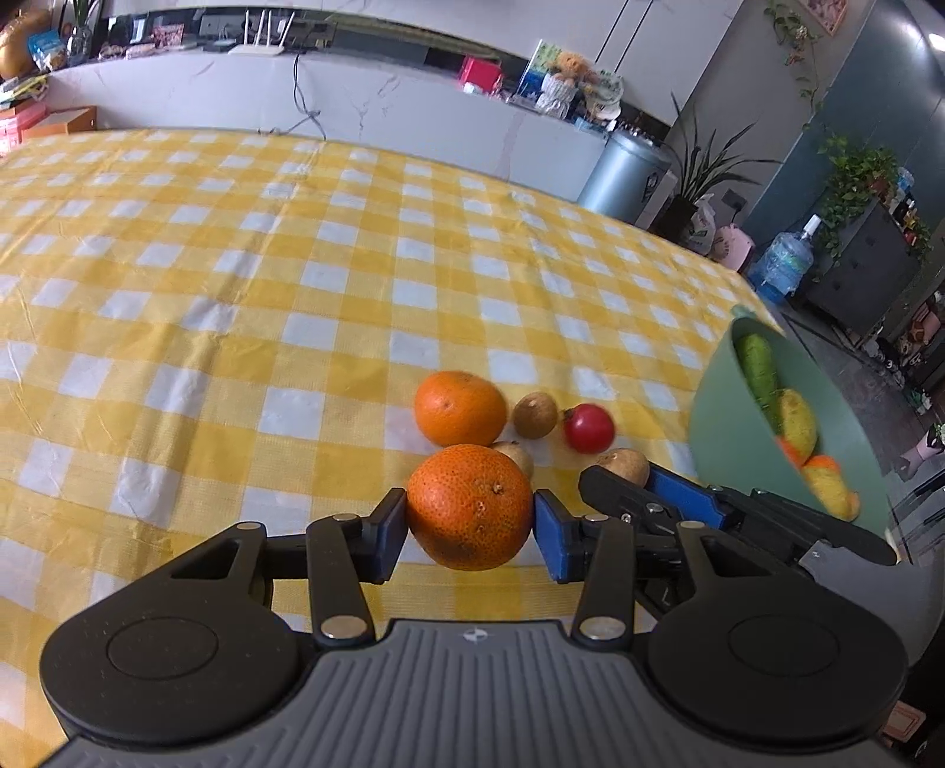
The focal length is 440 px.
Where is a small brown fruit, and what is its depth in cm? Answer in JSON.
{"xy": [536, 412], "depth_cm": 23.7}
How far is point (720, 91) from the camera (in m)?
1.495
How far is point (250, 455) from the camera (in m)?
0.183
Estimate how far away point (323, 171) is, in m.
0.374
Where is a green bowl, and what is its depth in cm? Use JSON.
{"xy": [733, 446], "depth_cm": 22.7}
